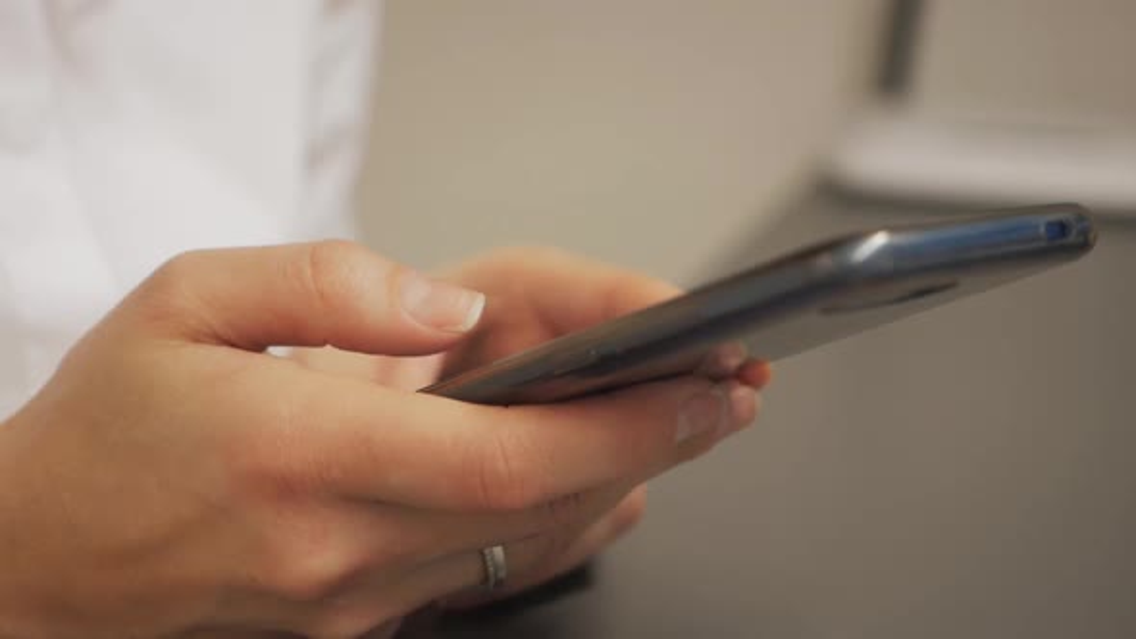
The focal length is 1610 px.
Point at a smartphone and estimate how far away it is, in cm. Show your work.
Position in the image: (788, 303)
Endpoints: (424, 389), (1088, 222)
Span in the image = sqrt((1088 - 424)^2 + (389 - 222)^2) = 685 px
Physical span ≈ 11.5 cm
Depth = focal length * physical span / span in the image = 1610 * 11.5 / 685 = 27.0 cm
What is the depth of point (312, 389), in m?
0.324
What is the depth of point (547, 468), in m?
0.316
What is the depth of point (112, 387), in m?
0.338
